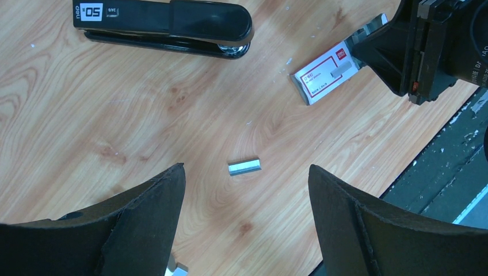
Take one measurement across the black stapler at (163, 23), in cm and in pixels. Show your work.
Real size ≈ 14.4 cm
Endpoints: (73, 13), (253, 33)
Apparent size = √((253 − 73)² + (33 − 13)²) = 181 px
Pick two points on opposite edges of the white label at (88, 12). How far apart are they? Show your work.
Real size ≈ 1.8 cm
Endpoints: (80, 12), (102, 12)
Apparent size = 102 − 80 = 22 px
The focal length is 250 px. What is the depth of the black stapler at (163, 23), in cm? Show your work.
Distance from the camera = focal length × real size / apparent size = 250 × 14.4 / 181 = 19.9 cm
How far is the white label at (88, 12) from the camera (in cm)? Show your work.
Distance from the camera = focal length × real size / apparent size = 250 × 1.8 / 22 = 20.5 cm
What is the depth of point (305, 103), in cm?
28.1
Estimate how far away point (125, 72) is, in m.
0.241
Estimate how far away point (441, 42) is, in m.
0.155
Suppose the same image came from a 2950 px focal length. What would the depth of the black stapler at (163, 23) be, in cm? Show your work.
Distance from the camera = focal length × real size / apparent size = 2950 × 14.4 / 181 = 234.7 cm
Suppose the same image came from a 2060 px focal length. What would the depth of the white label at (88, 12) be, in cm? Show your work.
Distance from the camera = focal length × real size / apparent size = 2060 × 1.8 / 22 = 168.5 cm
